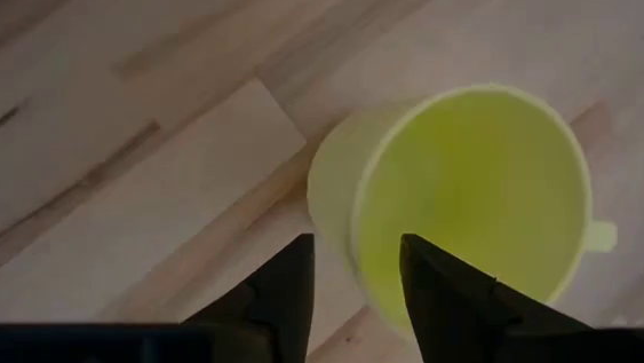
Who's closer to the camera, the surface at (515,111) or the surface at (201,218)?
surface at (515,111)
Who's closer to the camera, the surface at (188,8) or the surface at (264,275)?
surface at (264,275)
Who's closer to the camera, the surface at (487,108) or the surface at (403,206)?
surface at (487,108)
